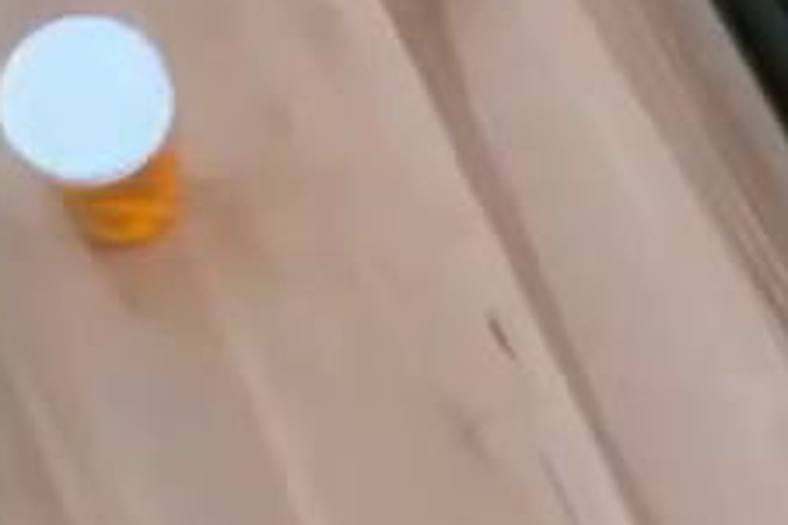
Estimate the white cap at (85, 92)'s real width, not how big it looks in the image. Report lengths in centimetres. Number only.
4.4
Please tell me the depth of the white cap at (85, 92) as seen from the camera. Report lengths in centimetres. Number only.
29.1
